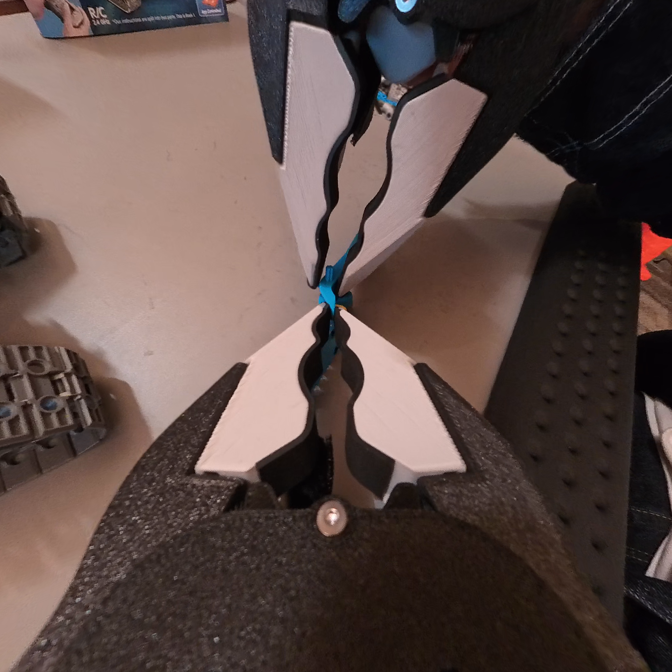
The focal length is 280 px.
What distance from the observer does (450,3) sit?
74mm

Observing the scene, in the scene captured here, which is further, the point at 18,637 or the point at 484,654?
the point at 18,637

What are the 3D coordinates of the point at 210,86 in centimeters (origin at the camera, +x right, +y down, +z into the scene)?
(-11.9, -23.6, 26.7)

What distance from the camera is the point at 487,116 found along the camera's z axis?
0.091m

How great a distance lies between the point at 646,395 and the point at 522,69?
0.453 meters

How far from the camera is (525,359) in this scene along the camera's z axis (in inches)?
8.12

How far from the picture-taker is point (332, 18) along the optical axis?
0.283ft

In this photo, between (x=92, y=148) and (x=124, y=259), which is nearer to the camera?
(x=124, y=259)

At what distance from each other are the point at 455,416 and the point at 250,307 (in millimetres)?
145

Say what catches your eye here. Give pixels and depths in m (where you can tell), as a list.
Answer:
- thin blue toy beam [327, 349]
- beige table [145, 218]: 0.192 m
- black dotted mat [581, 363]: 0.211 m
- blue printed box [127, 18]: 0.263 m

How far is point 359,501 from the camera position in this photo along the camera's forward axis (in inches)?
6.06

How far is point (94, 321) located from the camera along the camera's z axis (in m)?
0.157

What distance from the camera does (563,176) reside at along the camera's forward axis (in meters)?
0.370

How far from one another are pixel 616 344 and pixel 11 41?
547mm

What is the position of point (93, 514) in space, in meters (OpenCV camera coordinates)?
(-0.107, 0.079, 0.125)

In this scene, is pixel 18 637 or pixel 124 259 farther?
pixel 124 259

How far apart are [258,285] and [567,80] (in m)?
0.230

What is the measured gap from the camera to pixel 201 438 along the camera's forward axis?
0.070 m
